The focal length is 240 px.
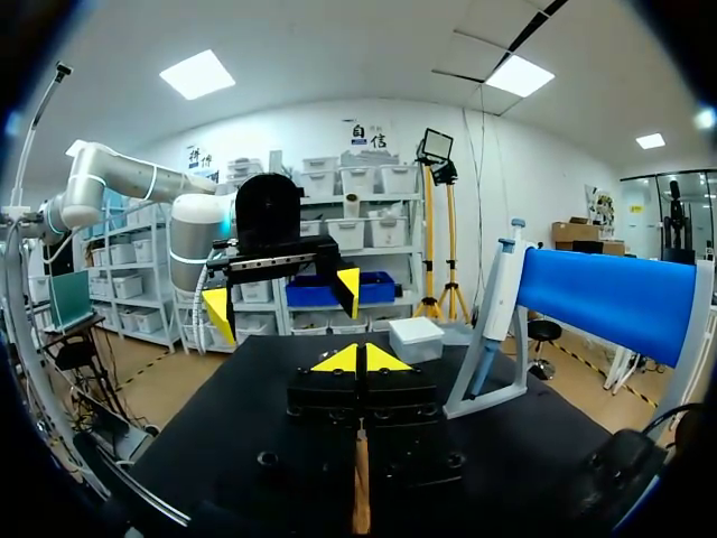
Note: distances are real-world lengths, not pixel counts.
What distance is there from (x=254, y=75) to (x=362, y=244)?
6.200 feet

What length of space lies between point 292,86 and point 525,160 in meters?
2.94

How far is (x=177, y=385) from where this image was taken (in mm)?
1275

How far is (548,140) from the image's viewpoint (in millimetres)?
2366

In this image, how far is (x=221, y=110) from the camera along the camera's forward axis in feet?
6.26

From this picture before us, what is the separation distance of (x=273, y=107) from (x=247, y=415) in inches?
112.17

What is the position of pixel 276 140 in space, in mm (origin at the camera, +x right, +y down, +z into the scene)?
(-939, -1308, 2176)

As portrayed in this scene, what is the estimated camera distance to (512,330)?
202.0cm

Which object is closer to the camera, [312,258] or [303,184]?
[312,258]

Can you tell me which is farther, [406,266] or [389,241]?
[406,266]

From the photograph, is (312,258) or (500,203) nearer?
(312,258)

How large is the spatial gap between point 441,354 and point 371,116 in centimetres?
248.0

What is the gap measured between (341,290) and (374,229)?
64.31 inches

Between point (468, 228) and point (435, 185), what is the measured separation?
2.133 feet

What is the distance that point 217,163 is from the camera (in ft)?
7.05

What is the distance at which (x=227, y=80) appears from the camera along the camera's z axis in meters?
1.41

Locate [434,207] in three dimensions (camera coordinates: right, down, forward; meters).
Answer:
(0.724, -0.560, 2.310)

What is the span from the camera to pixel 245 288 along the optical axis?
72.87 inches

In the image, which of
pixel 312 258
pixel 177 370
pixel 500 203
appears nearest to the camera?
pixel 312 258

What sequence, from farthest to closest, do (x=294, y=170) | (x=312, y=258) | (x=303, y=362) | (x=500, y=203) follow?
(x=500, y=203) > (x=294, y=170) > (x=303, y=362) > (x=312, y=258)

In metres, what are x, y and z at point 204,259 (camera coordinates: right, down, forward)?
(-0.256, -0.005, 0.318)

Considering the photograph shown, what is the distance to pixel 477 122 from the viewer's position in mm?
2282

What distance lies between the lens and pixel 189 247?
29.4cm
